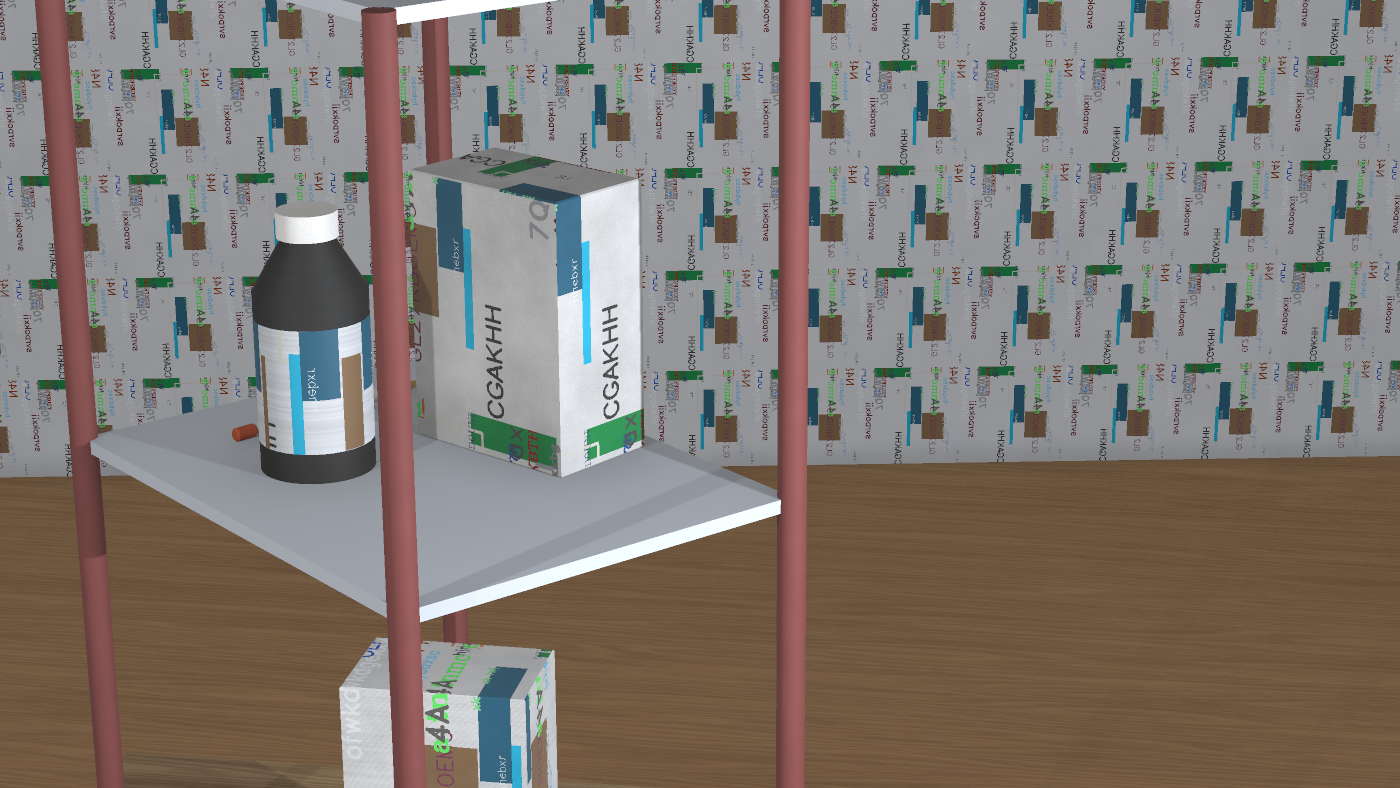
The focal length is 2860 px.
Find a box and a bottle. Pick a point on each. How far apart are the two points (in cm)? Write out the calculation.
Box: at (528, 309), depth: about 137.2 cm
Bottle: at (313, 353), depth: about 136.0 cm
Difference in the image plane: about 10.4 cm
Depth difference = 137.2 - 136.0 = 1.2 cm
Straight-line distance = sqrt(difference in the image plane^2 + depth difference^2) = sqrt(10.4^2 + 1.2^2) = 10.5 cm
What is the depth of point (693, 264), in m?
4.23
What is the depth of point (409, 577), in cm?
122.0
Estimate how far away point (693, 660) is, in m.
3.65
